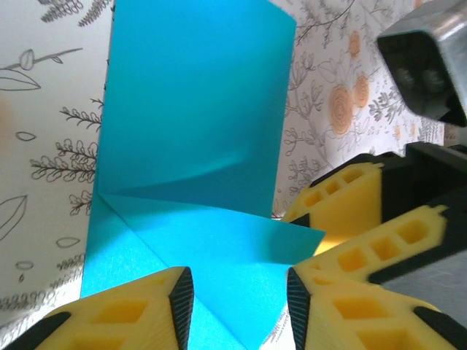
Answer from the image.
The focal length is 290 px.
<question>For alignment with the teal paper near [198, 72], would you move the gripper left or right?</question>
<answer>Left</answer>
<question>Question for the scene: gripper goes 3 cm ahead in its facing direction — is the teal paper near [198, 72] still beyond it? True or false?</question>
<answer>True</answer>
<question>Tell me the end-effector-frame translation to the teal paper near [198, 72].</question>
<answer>Left: 1.9 cm, up: 5.8 cm, forward: 6.5 cm</answer>
